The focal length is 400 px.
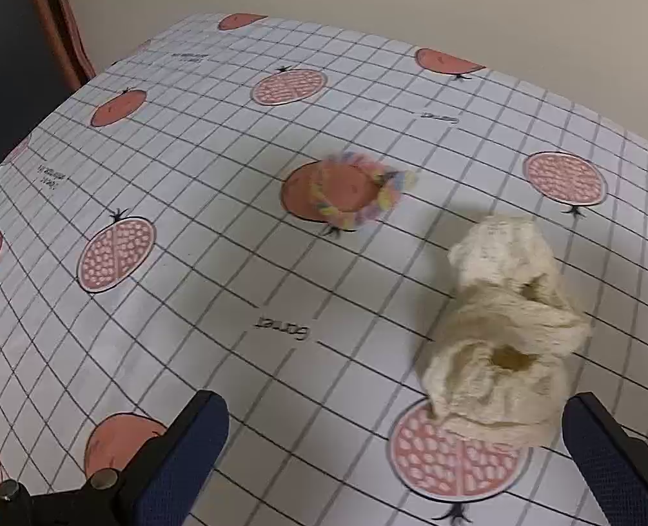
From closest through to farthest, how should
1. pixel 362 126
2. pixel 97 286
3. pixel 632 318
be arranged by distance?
pixel 632 318, pixel 97 286, pixel 362 126

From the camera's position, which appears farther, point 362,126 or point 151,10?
point 151,10

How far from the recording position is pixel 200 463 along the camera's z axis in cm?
8.8

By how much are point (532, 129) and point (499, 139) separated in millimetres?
40

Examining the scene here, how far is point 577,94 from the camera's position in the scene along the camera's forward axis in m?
0.33

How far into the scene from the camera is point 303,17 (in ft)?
1.56

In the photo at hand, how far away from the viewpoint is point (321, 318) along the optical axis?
8.58 inches

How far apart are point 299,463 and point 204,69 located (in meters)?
0.40

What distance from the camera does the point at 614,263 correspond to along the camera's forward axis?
0.21m

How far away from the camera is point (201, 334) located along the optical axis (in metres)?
0.22

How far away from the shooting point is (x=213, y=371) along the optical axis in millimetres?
207

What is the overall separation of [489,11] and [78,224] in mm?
438

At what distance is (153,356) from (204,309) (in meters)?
0.04

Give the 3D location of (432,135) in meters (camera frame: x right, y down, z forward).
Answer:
(0.083, -0.101, 0.292)

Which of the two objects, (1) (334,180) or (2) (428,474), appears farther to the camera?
(1) (334,180)

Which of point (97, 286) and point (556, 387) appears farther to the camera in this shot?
point (97, 286)

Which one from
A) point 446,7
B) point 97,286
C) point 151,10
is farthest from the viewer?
point 151,10

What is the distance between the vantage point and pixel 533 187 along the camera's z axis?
0.835 feet

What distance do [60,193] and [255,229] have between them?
22.2 cm

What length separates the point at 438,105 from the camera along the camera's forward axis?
31.3 centimetres

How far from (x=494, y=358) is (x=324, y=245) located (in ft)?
0.40

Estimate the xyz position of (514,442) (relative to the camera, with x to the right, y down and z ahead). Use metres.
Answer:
(0.085, 0.083, 0.153)

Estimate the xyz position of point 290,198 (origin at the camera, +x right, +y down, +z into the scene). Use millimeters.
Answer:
(-23, -44, 269)
